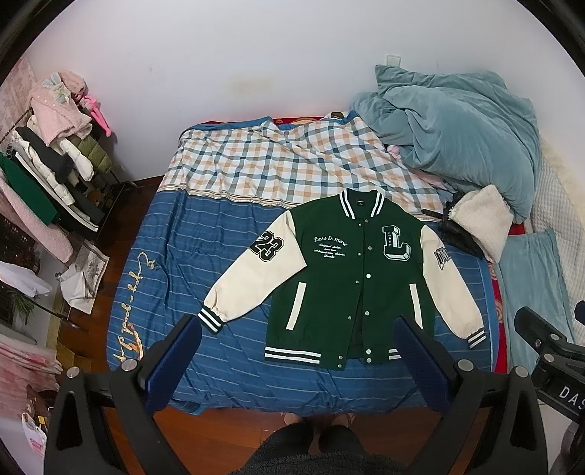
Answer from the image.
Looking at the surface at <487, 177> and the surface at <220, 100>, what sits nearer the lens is the surface at <487, 177>.
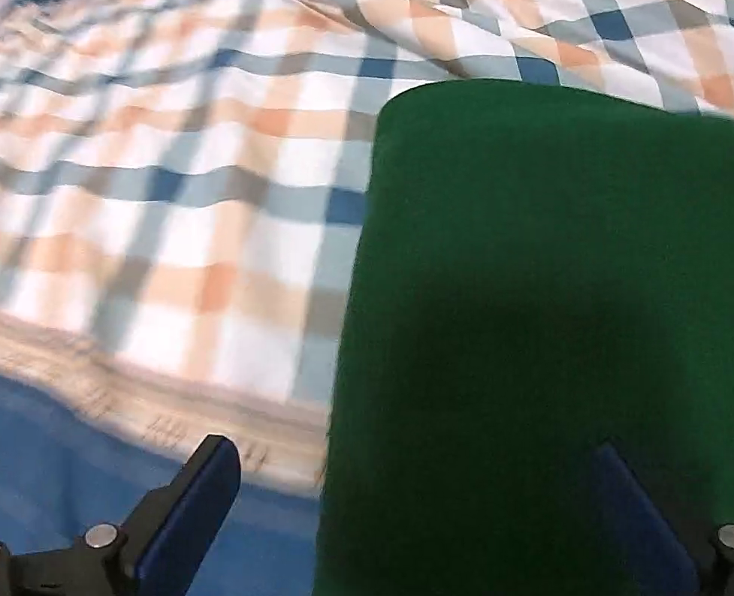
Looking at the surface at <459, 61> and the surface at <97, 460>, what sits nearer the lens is the surface at <97, 460>.
